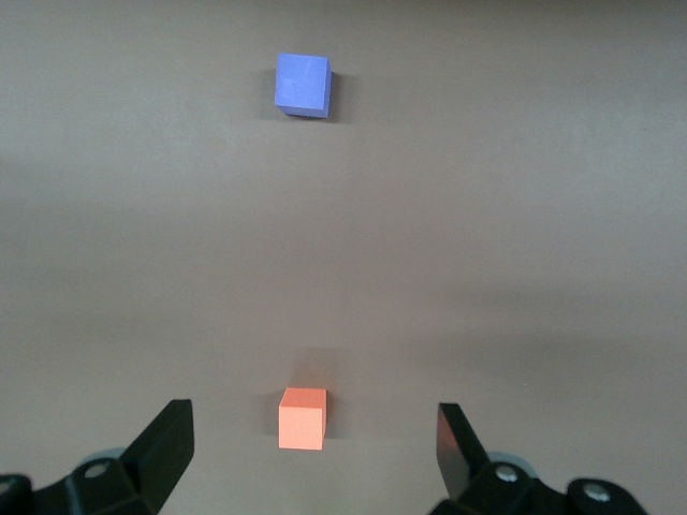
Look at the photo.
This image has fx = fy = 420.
<question>Does the blue block @ <304, 75> need to move down or up in the image so that it reaches the bright orange block @ <304, 405>? Answer in JSON.</question>
<answer>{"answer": "down"}</answer>
<question>Please indicate whether the bright orange block @ <304, 405> is to the right or left of the gripper jaws in the image. Answer in JSON.</question>
<answer>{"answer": "left"}</answer>
<question>keeping the gripper still, which horizontal direction in the frame should the blue block @ <304, 75> go to line up with it? Answer in JSON.</question>
<answer>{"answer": "right"}</answer>
